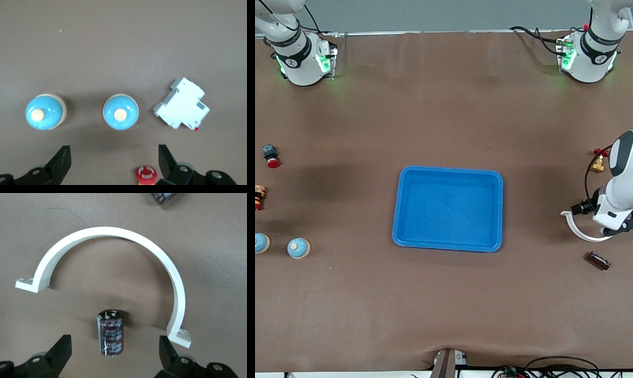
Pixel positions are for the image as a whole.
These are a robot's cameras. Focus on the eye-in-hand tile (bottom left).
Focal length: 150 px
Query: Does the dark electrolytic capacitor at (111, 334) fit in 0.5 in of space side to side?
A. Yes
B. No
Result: B
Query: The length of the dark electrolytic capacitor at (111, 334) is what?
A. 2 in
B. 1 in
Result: A
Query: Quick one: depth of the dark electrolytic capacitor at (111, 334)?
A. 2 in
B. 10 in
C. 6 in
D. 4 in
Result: C
